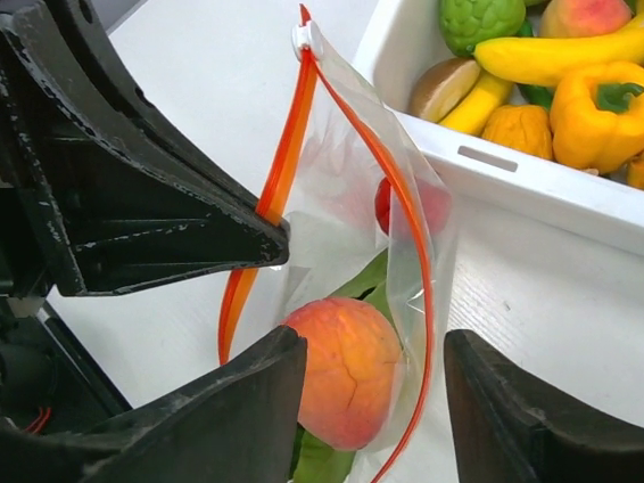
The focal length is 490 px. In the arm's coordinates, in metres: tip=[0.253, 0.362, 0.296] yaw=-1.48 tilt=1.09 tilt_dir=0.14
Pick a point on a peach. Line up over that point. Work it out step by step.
Peach: at (349, 365)
Where the gripper would land: (411, 362)
Offset right in the picture ≈ -0.018 m
Offset up in the picture ≈ -0.008 m
Picture right, in the arm's axes = (cos(yaw), sin(yaw)) = (cos(-1.48), sin(-1.48)) = (0.091, -0.996)
Picture up, in the arm's axes = (-sin(yaw), cos(yaw)) = (0.996, 0.091)
Move = offset right · picture right + offset up · picture up = -0.018 · (0.091, -0.996) + (-0.008) · (0.996, 0.091) = (-0.010, 0.017) m
New position = tip + move = (0.253, 0.362) + (-0.010, 0.017) = (0.243, 0.379) m
Distance to move = √((-0.010)² + 0.017²) = 0.01972 m
Lined up before the move (within 0.02 m)? 0.01972 < 0.02, so yes
